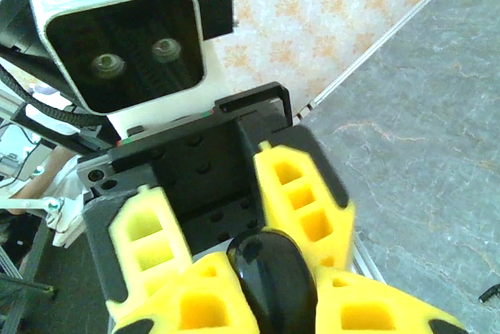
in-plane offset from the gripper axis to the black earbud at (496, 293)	right: 8.2 inches and down: 8.3 inches
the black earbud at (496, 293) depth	13.7 inches
